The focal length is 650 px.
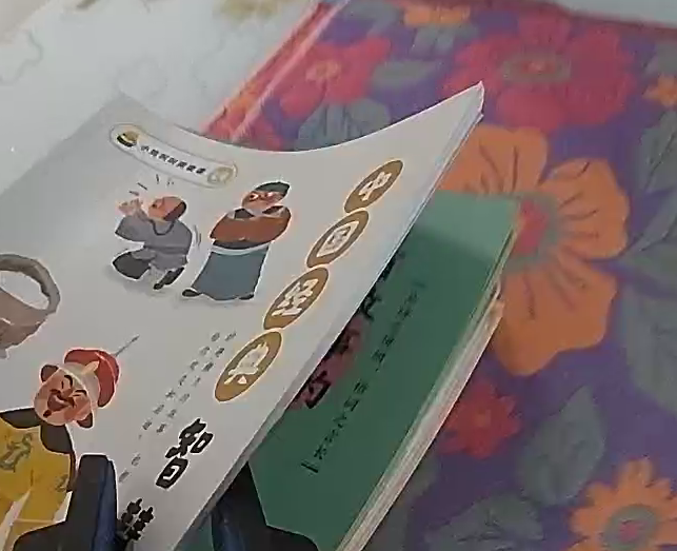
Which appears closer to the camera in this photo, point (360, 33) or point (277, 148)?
point (277, 148)

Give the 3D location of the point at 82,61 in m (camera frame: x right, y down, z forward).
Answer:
(-0.194, -0.174, 0.467)

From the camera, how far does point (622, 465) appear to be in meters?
0.192

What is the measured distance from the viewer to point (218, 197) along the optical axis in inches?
7.51

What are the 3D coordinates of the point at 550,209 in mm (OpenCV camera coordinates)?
(88, -27, 256)

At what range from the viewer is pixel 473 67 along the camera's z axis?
320mm

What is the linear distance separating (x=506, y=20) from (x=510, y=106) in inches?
3.26

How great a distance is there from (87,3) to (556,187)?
476mm

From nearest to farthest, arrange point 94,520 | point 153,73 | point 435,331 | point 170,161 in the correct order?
point 94,520 → point 435,331 → point 170,161 → point 153,73

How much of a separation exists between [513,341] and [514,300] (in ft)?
0.056

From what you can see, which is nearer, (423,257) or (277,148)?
(423,257)

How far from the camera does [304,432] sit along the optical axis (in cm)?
15.8

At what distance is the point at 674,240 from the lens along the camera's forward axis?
0.235 meters

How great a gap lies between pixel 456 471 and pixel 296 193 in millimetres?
102

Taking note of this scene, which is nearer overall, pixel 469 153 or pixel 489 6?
pixel 469 153

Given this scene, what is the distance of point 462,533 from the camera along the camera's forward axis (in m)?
0.190

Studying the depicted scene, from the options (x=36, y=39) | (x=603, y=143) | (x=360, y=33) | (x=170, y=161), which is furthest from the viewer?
(x=36, y=39)

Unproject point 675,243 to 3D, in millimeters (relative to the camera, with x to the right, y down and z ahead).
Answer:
(136, -14, 234)

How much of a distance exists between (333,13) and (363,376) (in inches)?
11.21

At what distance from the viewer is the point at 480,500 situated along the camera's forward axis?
0.641 ft

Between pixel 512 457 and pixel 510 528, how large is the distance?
24 mm

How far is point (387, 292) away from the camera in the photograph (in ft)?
0.582

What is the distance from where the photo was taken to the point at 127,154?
0.212 meters
